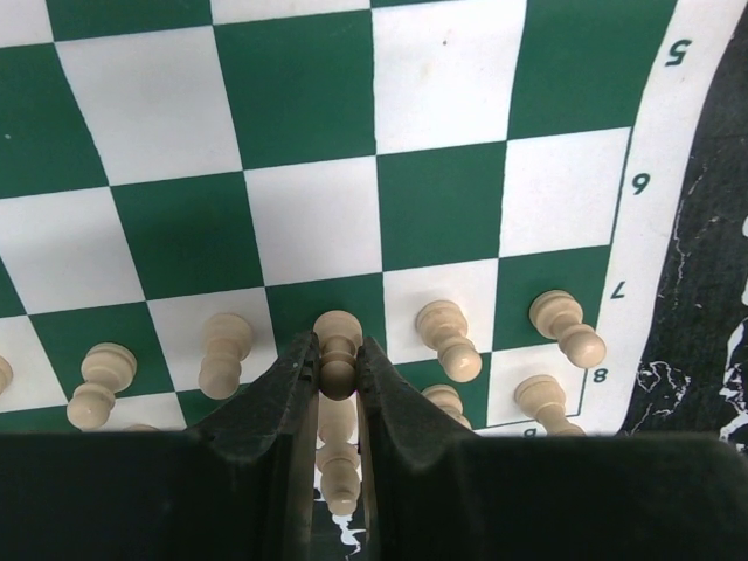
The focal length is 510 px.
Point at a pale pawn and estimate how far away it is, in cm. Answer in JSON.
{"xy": [555, 310], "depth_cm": 16.2}
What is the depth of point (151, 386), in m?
0.172
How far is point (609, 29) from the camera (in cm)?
12.8
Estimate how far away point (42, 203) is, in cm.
13.8
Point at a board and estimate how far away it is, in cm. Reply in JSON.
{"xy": [159, 164], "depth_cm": 13.6}
